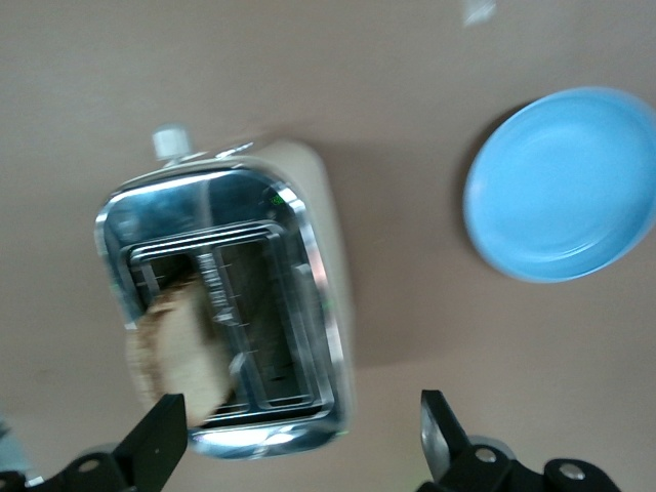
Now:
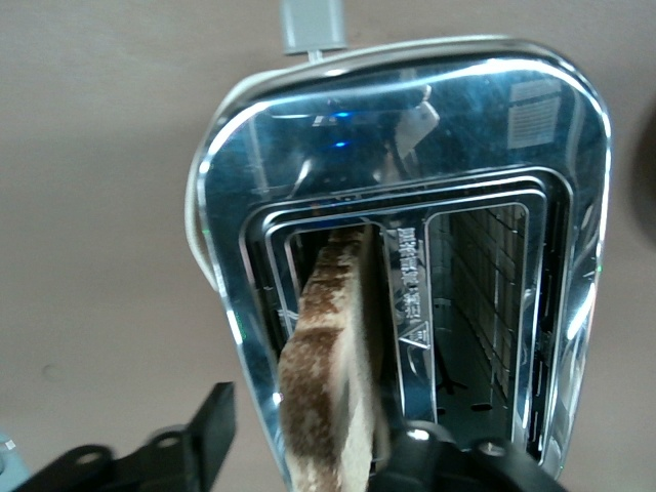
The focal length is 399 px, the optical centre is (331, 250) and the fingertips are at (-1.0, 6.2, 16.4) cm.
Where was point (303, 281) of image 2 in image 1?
[162, 287]
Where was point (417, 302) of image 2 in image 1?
[223, 296]
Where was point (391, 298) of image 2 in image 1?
[208, 294]
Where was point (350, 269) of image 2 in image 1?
[195, 280]
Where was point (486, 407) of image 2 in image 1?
[291, 362]
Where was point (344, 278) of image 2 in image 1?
[186, 284]
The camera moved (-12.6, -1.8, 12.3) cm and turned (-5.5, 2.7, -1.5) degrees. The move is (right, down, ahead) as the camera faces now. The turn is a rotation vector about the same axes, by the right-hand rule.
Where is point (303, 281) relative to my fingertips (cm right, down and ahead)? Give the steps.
Match in image 1: (162, 287)
Lens distortion: small
Without the rotation = (162, 287) rotated by (5.5, -2.7, 1.5) degrees = (140, 244)
Shift in x = 140 - 303 = -163 px
Pixels from centre = 140 - 331 = -191 px
Depth = (focal length * move right - pixels from centre * move ahead) / shift = (399 * (-12.6) - (-191) * 12.3) / (-163) = (-5027.4 - (-2349.3)) / (-163) = -2678.1 / (-163) = 16.4 cm
Right of the camera = (x - centre x) * depth / focal length = (303 - 331) * 16.4 / 399 = -1.2 cm
Down from the camera = (y - centre y) * depth / focal length = (281 - 250) * 16.4 / 399 = 1.3 cm
Offset = (right, down, depth) - fingertips = (-1.2, 1.3, 16.4) - (-1.0, 6.2, 16.4) = (-0.2, -4.9, 0.0) cm
Between the fingers? no
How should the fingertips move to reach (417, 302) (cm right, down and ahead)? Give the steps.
Match in image 1: (223, 296)
Lens distortion: small
Without the rotation = (223, 296) rotated by (5.5, -2.7, 1.5) degrees = (203, 255)
Shift in x = 203 - 417 = -214 px
Pixels from centre = 203 - 331 = -128 px
Depth = (focal length * move right - pixels from centre * move ahead) / shift = (399 * (-12.6) - (-128) * 12.3) / (-214) = (-5027.4 - (-1574.4)) / (-214) = -3453 / (-214) = 16.1 cm
Right of the camera = (x - centre x) * depth / focal length = (417 - 331) * 16.1 / 399 = 3.5 cm
Down from the camera = (y - centre y) * depth / focal length = (302 - 250) * 16.1 / 399 = 2.1 cm
Offset = (right, down, depth) - fingertips = (3.5, 2.1, 16.1) - (-1.0, 6.2, 16.4) = (4.5, -4.1, -0.3) cm
Between the fingers? no
